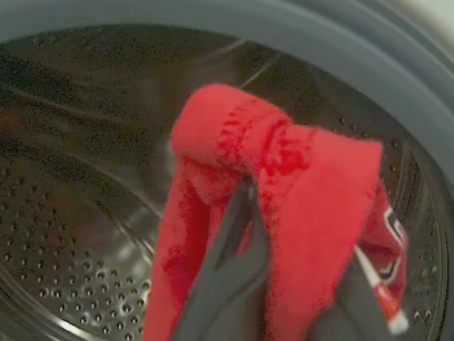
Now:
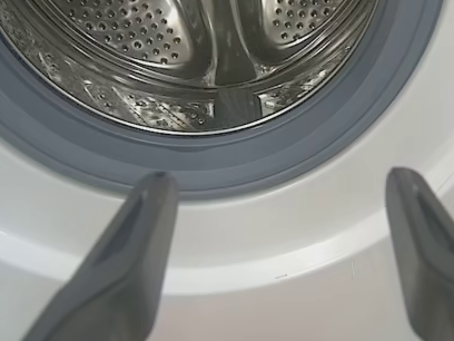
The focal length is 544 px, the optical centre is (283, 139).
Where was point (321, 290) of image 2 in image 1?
out of view
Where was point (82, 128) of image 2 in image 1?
out of view
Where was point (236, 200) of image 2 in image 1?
out of view
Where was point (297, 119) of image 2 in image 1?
out of view
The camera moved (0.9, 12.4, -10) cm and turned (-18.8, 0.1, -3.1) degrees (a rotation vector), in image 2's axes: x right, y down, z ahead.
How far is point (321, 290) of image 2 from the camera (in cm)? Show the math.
Same point in image 1: out of view, so can't triangulate
Depth ≈ 46.0 cm
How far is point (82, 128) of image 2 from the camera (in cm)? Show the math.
Same point in image 1: out of view, so can't triangulate
Depth ≈ 41.5 cm
